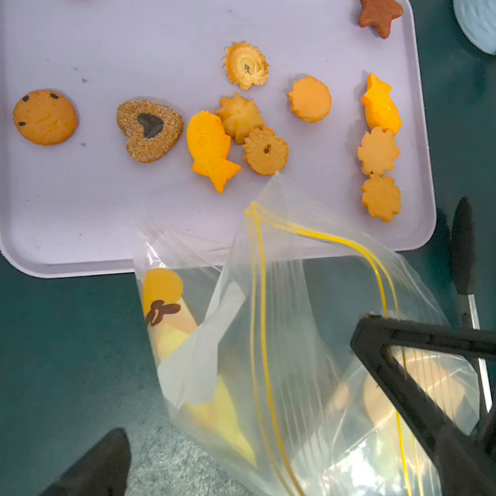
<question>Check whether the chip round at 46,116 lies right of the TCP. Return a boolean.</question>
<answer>false</answer>
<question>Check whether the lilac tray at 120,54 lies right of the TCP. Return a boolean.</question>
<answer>false</answer>
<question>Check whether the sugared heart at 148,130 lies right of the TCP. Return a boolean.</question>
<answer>false</answer>
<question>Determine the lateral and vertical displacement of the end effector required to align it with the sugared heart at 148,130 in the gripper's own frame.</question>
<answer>left by 110 mm, then up by 56 mm</answer>
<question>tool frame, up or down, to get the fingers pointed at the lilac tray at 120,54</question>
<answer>up</answer>
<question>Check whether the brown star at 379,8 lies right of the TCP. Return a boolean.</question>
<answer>true</answer>
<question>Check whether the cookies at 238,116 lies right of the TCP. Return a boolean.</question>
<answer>false</answer>
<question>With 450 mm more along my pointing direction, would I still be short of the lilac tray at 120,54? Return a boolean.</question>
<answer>false</answer>
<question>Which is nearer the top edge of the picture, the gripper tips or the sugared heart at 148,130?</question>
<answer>the sugared heart at 148,130</answer>
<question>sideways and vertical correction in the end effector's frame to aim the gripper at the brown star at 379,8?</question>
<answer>right by 99 mm, then up by 152 mm</answer>
